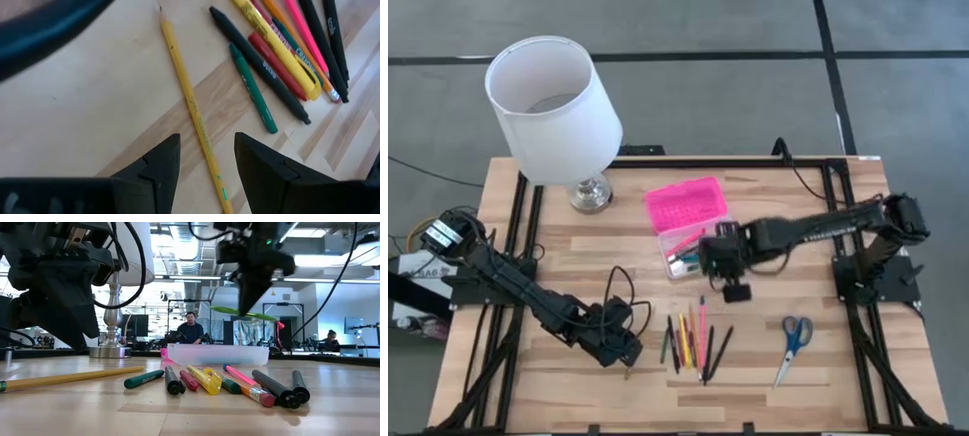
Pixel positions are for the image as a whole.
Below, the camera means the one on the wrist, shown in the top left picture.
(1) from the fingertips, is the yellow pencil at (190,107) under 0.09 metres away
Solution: Yep.
